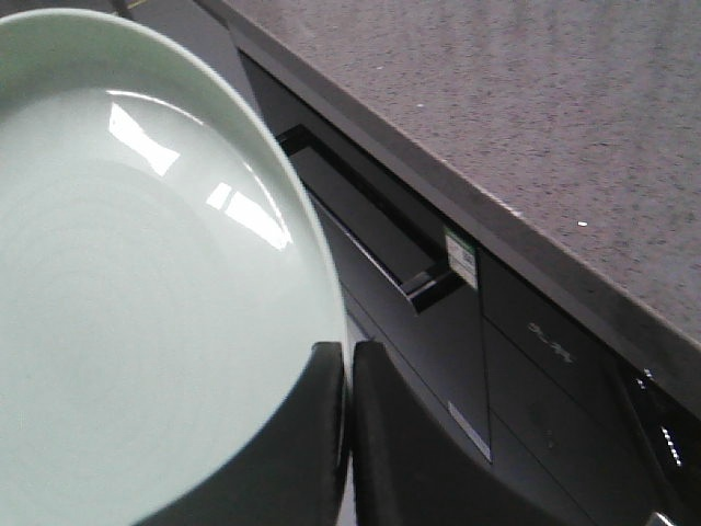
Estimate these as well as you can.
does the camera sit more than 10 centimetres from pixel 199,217 yep
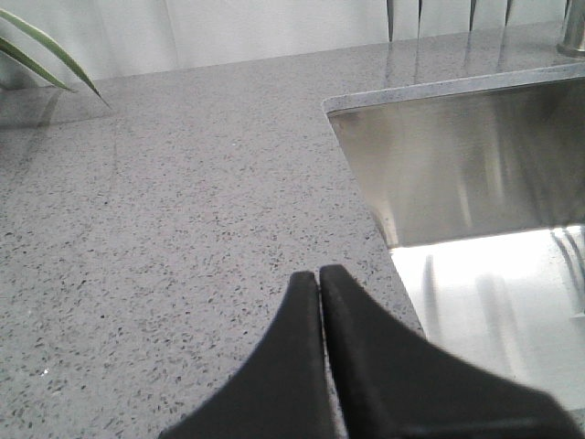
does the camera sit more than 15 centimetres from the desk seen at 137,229 yep
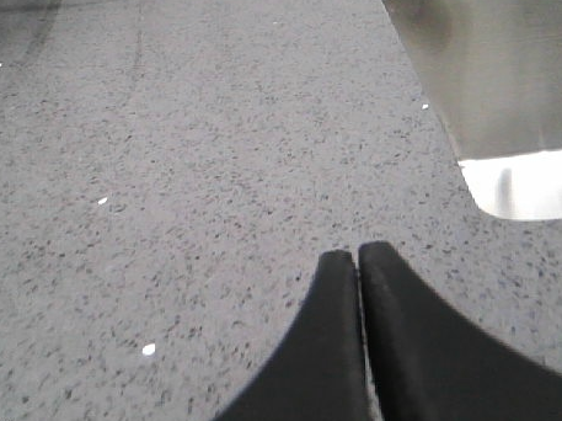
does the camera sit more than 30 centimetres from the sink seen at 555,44 yep
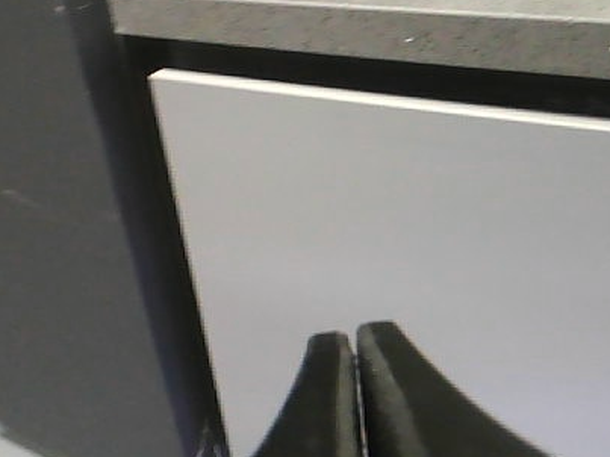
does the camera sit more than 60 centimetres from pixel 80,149 yep
